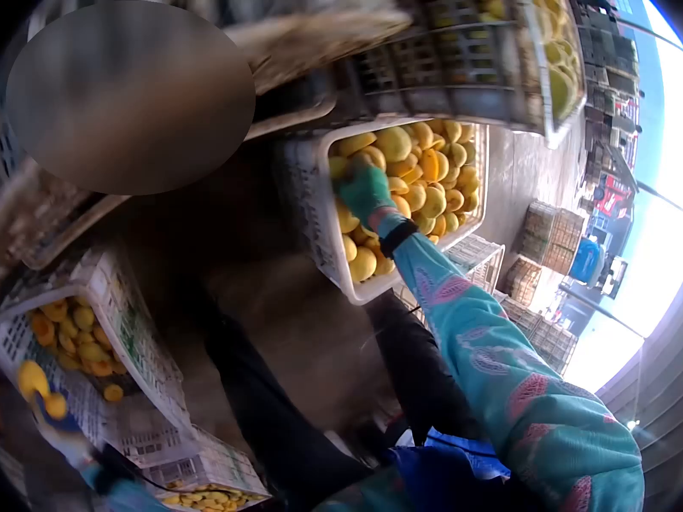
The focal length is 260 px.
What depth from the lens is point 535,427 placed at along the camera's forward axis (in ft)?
0.385

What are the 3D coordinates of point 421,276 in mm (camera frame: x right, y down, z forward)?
(99, 25, 314)

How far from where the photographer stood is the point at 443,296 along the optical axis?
288 millimetres

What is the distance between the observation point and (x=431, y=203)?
21.62 inches

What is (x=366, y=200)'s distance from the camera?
0.376 metres

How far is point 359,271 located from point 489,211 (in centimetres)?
145.6

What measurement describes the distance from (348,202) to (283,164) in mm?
224

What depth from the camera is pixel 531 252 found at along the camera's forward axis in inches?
75.27

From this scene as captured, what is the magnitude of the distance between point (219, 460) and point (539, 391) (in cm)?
109.6

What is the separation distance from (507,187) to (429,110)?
162.7cm

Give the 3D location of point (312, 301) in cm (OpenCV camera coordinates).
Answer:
(-9.5, 14.8, 84.9)

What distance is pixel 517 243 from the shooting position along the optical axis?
182.5 centimetres

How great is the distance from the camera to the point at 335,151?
0.451 meters

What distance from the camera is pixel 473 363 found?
0.719 ft

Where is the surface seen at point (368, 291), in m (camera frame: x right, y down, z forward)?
(0.060, 0.079, 0.581)

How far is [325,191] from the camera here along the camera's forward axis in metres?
0.400
